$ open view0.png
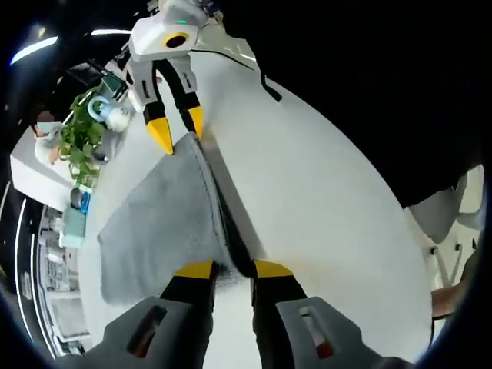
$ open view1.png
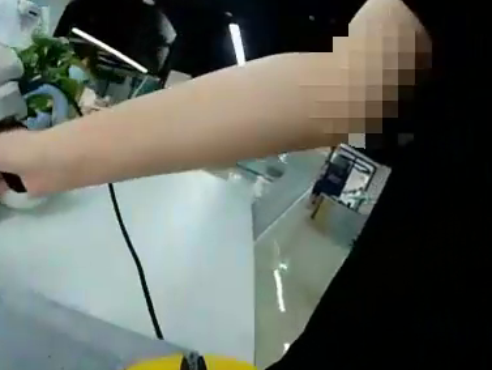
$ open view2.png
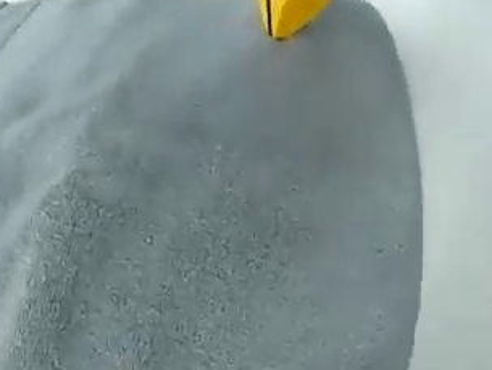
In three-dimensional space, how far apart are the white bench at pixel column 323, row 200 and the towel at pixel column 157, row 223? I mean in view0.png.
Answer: Roughly 175 millimeters
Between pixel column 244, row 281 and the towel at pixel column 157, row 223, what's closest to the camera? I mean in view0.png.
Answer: Pixel column 244, row 281
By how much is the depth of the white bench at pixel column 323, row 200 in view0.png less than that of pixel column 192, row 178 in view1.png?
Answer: 1054 millimeters
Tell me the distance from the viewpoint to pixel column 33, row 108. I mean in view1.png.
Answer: Roughly 332 millimeters
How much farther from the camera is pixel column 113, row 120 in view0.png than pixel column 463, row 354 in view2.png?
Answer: 328 millimeters
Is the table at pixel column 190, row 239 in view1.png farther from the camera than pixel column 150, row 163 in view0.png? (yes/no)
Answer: Yes
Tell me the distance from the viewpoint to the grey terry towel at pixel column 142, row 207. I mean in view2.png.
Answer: Roughly 140 millimeters
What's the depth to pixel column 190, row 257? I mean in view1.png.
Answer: Roughly 462 millimeters
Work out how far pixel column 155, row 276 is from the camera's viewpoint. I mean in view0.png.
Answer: Roughly 148 millimeters
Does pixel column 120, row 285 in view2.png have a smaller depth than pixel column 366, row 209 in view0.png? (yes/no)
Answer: No
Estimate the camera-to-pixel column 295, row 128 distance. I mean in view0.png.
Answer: Roughly 147 millimeters
